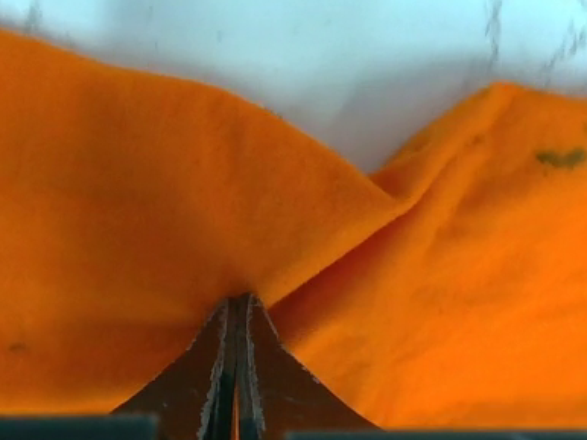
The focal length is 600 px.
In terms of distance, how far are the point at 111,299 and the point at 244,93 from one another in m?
0.056

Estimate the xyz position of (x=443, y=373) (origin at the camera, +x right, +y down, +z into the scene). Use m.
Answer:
(0.044, 0.045, 0.177)

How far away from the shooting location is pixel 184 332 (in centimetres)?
14.4

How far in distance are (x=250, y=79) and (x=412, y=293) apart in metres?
0.071

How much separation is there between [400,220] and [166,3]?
75 millimetres

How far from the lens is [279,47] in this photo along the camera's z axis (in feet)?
0.427

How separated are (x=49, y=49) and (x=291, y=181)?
2.31 inches

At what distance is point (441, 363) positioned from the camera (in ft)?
0.574

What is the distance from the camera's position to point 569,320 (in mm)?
183

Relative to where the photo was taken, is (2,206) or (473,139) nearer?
(2,206)

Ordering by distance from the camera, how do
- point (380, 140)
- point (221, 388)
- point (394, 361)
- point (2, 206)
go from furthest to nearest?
point (394, 361), point (380, 140), point (2, 206), point (221, 388)

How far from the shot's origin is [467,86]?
0.489 feet

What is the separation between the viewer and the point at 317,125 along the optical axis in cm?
14.0

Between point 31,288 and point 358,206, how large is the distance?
7.8 centimetres

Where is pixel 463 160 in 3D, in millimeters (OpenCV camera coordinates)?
(42, -15, 153)

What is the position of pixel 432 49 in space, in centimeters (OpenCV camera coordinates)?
(3.2, -3.9, 14.2)

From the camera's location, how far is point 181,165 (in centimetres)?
12.8

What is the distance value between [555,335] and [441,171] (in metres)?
0.071

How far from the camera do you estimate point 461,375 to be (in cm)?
17.9

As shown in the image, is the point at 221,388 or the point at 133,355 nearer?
the point at 221,388

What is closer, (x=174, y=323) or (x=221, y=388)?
(x=221, y=388)

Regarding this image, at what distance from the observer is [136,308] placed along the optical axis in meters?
0.137

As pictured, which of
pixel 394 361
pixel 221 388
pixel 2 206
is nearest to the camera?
pixel 221 388
